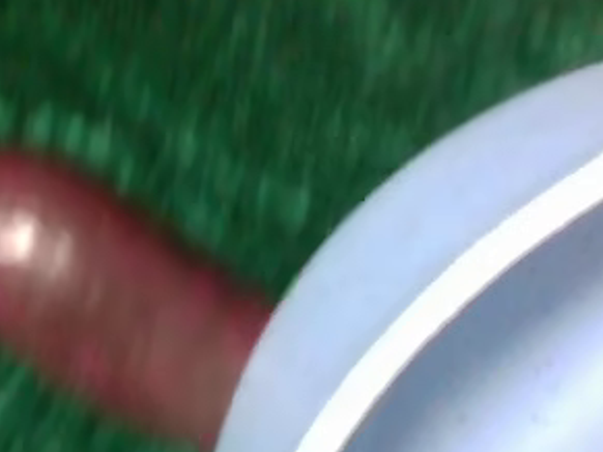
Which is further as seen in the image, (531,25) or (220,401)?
(531,25)

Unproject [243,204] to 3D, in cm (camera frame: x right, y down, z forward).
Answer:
(-1.4, -0.5, 30.8)

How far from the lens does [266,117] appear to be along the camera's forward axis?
0.305 meters

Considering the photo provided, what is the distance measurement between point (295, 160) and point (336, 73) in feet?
0.075

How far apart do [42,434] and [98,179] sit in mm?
69

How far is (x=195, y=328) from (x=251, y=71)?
0.218ft

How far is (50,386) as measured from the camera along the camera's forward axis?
308 millimetres

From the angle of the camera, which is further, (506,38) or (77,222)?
(506,38)

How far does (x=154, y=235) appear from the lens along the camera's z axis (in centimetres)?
28.1

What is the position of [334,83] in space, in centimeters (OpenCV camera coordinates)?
(0.8, -3.4, 30.6)

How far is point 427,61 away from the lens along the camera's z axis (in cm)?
31.0

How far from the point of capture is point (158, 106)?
0.981 ft

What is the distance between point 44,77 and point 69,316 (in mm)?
62

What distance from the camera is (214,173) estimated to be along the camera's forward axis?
1.001 ft

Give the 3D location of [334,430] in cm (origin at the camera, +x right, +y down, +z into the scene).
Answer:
(0.2, 1.4, 8.6)

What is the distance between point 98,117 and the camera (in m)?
0.297

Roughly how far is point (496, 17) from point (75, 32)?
0.329ft

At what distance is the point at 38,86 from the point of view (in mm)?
293

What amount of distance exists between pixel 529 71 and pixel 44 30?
0.384ft

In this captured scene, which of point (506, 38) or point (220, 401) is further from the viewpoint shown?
point (506, 38)

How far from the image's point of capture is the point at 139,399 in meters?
0.274
